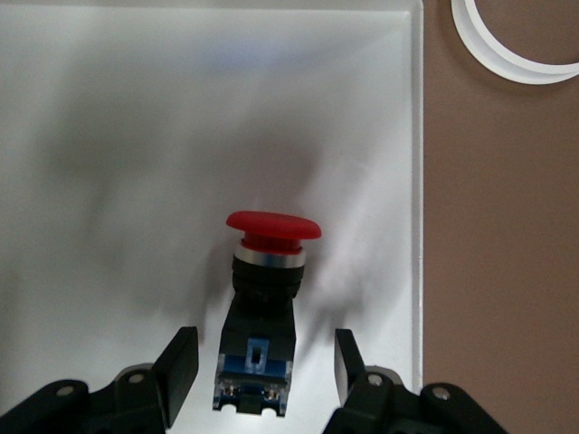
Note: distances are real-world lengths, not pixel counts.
> Say how far pixel (150, 201) is from pixel (562, 307).
Around 35.8 centimeters.
> Depth estimate for pixel (171, 352), please.
I'd say 13.3 centimeters.
> Quick one: depth of pixel (562, 259)?
Maybe 31.5 centimeters.
> Could you figure out which of pixel (90, 383) and pixel (522, 320) is farther away?
Pixel (522, 320) is further away.
> What's the z-distance of pixel (562, 307) from the camera?
About 31.5 centimeters from the camera.
> From this vantage point, how far off is pixel (150, 201)?
Its depth is about 16.5 centimeters.
> What distance is pixel (402, 244) from the camera at?
16.6 centimeters from the camera.
